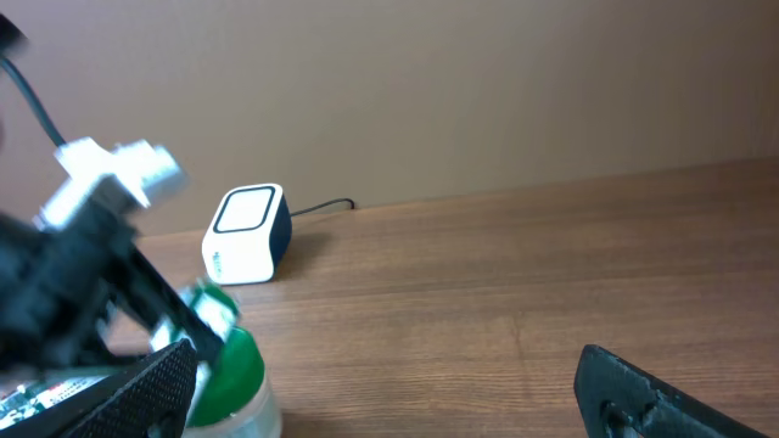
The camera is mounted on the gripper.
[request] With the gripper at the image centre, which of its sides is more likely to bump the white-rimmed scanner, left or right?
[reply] left
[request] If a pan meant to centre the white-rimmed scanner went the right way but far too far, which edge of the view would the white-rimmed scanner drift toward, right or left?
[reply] right
